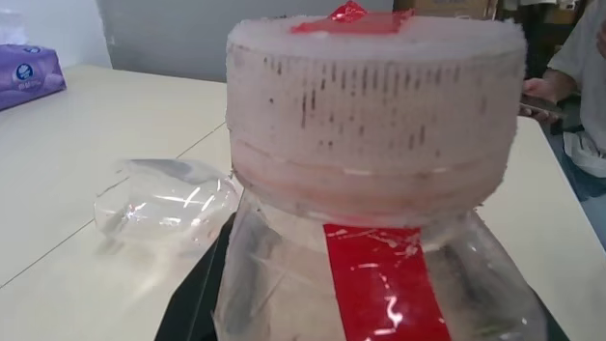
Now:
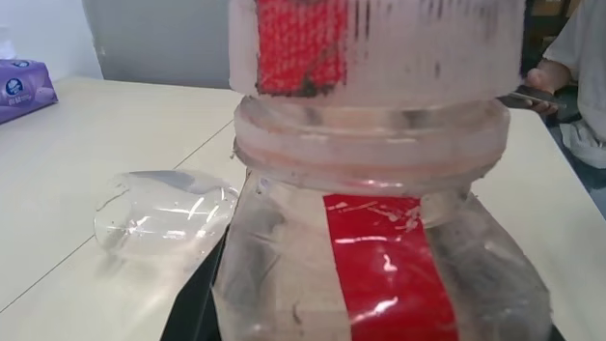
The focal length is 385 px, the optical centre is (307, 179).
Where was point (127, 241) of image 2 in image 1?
[126, 226]
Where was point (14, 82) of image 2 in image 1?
[25, 67]
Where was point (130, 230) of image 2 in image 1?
[128, 215]
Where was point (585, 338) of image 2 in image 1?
out of view
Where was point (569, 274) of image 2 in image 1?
[553, 277]
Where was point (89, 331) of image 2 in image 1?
[85, 309]
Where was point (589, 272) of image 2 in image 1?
[573, 276]
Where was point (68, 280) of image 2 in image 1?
[67, 260]
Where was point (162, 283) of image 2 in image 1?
[157, 267]
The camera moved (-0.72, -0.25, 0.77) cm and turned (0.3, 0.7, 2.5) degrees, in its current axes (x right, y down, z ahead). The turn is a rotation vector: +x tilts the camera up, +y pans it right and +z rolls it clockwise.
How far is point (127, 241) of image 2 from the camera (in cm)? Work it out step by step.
In image 1: (126, 226)
Lens distortion: small
Corrected for the turn = (126, 226) rotated by (-0.3, -0.7, -2.5) degrees = (122, 236)
Shift in x = 122 - 127 = -5 px, too small to triangulate
Depth ≈ 29.1 cm
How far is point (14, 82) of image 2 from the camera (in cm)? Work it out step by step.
In image 1: (25, 67)
Lens distortion: small
Corrected for the turn = (25, 67) rotated by (-0.3, -0.7, -2.5) degrees = (13, 81)
Shift in x = 13 - 14 = -1 px, too small to triangulate
Depth ≈ 52.9 cm
